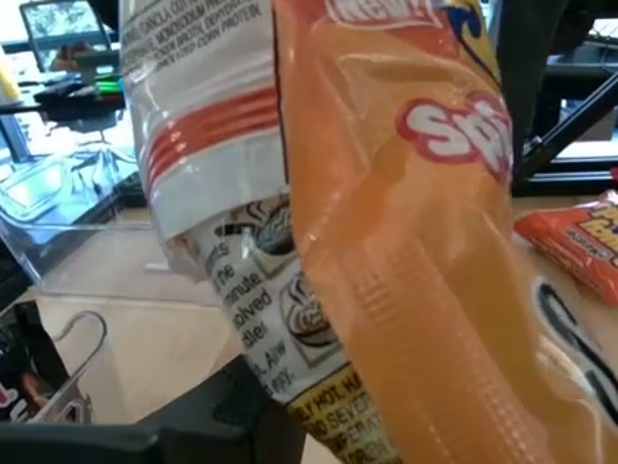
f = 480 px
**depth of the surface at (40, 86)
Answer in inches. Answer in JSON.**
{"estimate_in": 84}

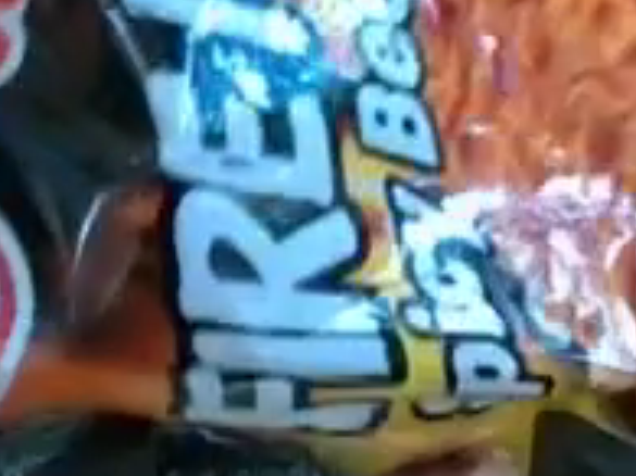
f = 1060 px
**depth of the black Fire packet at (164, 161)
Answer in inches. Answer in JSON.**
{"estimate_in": 4}

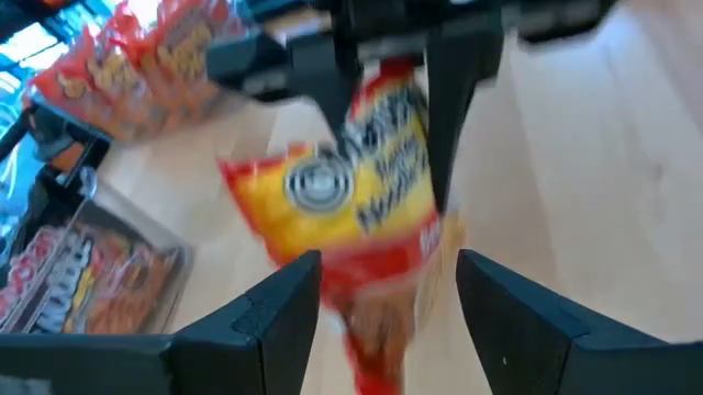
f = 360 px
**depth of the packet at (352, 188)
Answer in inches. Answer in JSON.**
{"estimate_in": 5}

